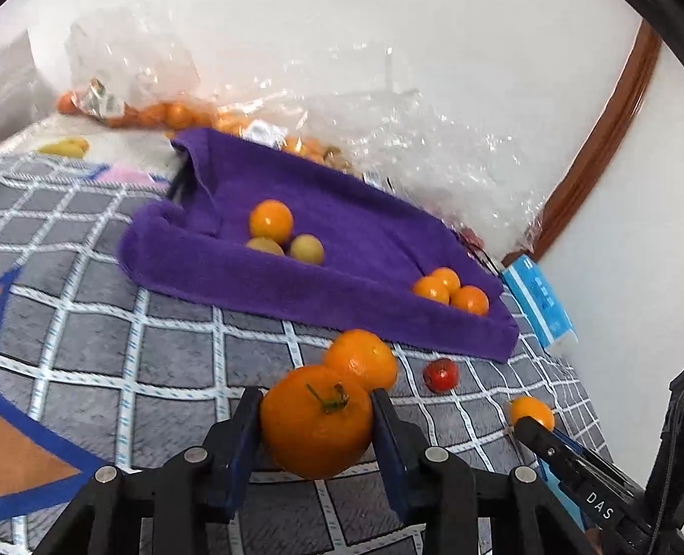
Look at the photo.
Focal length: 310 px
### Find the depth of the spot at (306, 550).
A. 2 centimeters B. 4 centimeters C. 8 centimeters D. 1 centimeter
C

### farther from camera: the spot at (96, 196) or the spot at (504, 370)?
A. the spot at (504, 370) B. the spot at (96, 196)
A

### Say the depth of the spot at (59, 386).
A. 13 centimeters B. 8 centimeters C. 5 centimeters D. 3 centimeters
B

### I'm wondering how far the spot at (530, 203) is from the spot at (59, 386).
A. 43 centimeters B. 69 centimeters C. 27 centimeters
B

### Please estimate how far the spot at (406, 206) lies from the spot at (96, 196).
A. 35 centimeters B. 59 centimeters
A

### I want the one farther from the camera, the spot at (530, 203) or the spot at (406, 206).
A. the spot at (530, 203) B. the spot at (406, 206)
A

